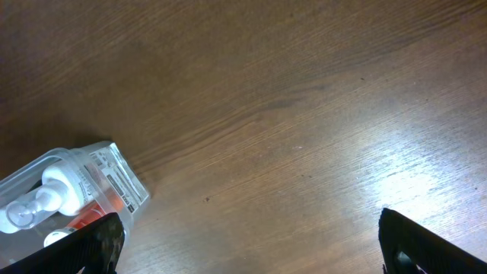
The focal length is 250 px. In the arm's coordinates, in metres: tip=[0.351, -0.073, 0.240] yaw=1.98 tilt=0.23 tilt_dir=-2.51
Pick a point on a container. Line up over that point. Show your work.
Container: at (97, 166)
Going straight down, the gripper lands at: (251, 125)
Error right in the image: about -0.182 m
Error up in the image: about -0.041 m
Image right, in the arm's axes = (cos(yaw), sin(yaw)) = (cos(1.98), sin(1.98)) = (-0.398, 0.917)
Image up, in the arm's axes = (-sin(yaw), cos(yaw)) = (-0.917, -0.398)
Move = error right * image right + error up * image up = -0.182 * (-0.398, 0.917) + (-0.041) * (-0.917, -0.398) = (0.110, -0.151) m
Target = tip + move = (0.351, -0.073) + (0.110, -0.151) = (0.461, -0.224) m
Length of the move = sqrt(0.110^2 + (-0.151)^2) = 0.187 m
Lined up to begin with (within 0.02 m)? 0.187 >= 0.02, so no
